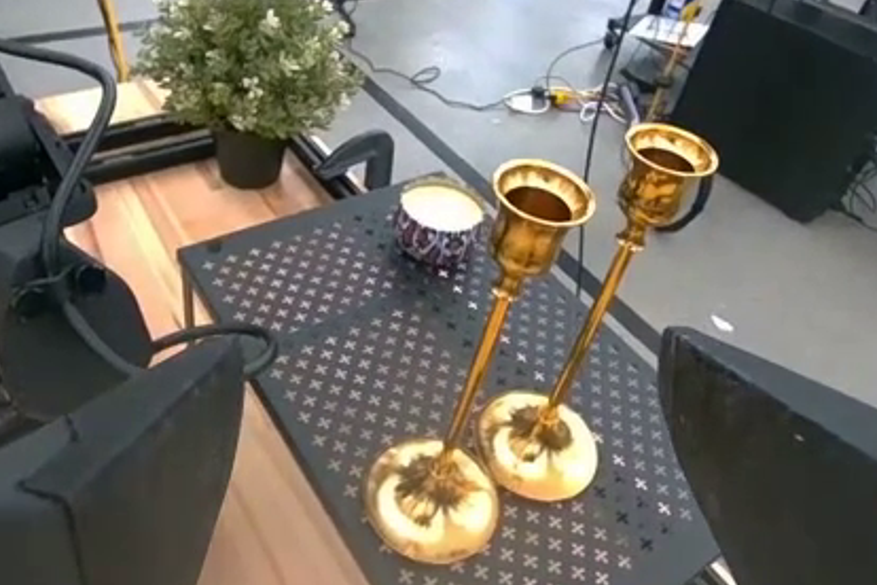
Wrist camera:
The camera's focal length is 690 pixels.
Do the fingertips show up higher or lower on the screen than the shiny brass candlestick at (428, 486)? Higher.
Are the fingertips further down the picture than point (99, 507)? No.
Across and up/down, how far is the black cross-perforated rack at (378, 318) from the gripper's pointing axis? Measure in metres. left by 0.02 / down by 0.14
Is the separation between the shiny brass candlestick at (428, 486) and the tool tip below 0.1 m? No.
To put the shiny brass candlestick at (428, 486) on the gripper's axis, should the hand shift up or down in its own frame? down
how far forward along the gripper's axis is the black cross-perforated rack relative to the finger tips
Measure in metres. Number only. 0.29
